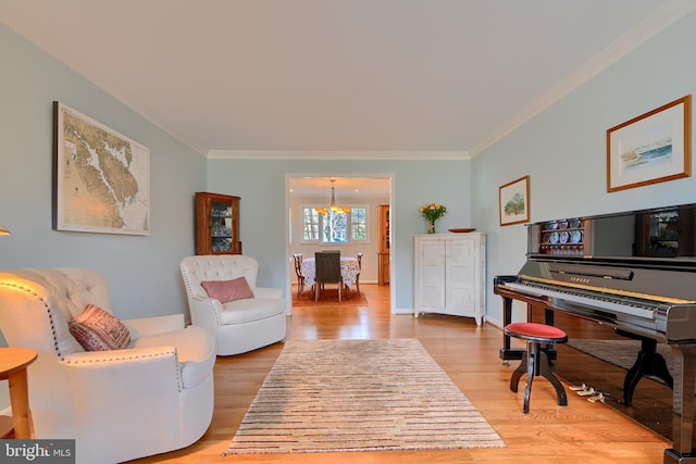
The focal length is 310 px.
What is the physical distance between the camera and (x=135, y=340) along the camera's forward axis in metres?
1.99

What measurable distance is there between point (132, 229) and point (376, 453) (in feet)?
9.09

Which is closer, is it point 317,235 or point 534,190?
point 534,190

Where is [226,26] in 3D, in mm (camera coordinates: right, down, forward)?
(-743, -1259, 1925)

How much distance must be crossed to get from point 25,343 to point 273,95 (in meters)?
2.37

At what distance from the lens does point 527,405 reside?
1.99 meters

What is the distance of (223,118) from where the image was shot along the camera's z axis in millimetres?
3377

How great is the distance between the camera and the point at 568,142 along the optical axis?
2.72 m

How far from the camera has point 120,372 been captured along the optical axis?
1476mm

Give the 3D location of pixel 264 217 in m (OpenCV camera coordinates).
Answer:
(-1.24, -0.21, 4.67)

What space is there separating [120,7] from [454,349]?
3663 mm

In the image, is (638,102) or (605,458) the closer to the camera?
(605,458)

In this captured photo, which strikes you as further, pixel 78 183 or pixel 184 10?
pixel 78 183

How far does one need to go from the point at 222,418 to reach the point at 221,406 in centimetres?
15

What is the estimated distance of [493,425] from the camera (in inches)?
73.5

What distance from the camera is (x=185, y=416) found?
1.61 meters

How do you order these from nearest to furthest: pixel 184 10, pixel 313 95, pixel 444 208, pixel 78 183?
pixel 184 10 < pixel 78 183 < pixel 313 95 < pixel 444 208

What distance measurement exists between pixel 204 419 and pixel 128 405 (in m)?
0.40

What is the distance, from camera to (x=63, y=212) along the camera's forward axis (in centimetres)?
217

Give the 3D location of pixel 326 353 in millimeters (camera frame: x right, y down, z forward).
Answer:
(-204, 1172, 3023)

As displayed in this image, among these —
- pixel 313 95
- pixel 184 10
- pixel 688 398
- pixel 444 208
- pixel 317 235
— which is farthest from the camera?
pixel 317 235

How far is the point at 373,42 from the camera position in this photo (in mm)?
2082

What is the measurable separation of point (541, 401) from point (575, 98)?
240 centimetres
